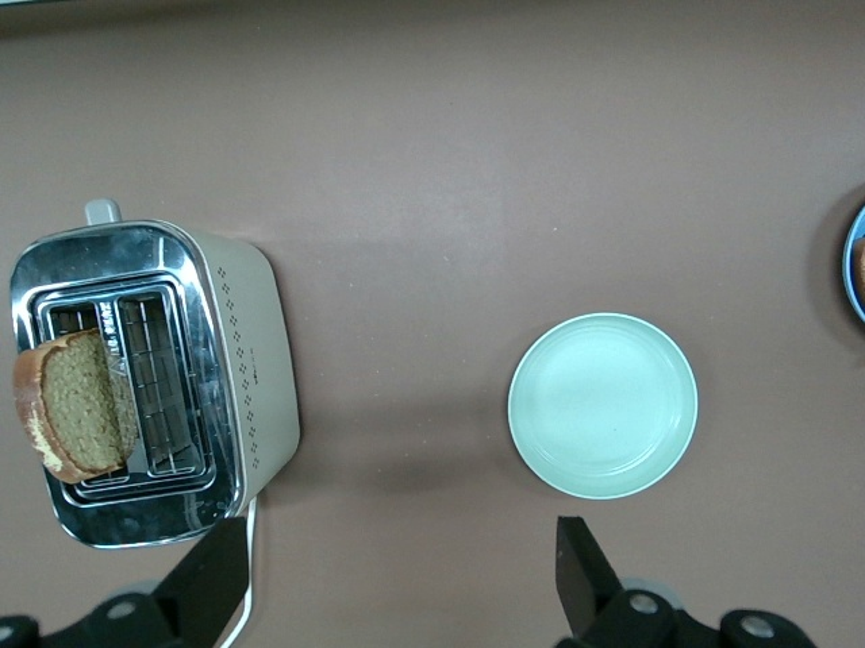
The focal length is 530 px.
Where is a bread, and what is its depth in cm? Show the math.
Pixel: (64, 397)
Edge pixels: (47, 342), (96, 476)
Apparent span = √((96 - 47)² + (476 - 342)²) = 143 px
True span ≈ 10.1 cm
Depth = focal length × true span / apparent span = 530 × 10.1 / 143 = 37.4 cm
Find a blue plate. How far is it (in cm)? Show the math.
Pixel: (602, 401)
Edge pixels: (508, 406), (696, 406)
Apparent span = 696 - 508 = 188 px
True span ≈ 19.9 cm
Depth = focal length × true span / apparent span = 530 × 19.9 / 188 = 56.1 cm
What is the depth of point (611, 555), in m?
0.581
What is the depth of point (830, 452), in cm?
56.9
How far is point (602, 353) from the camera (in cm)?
55.9
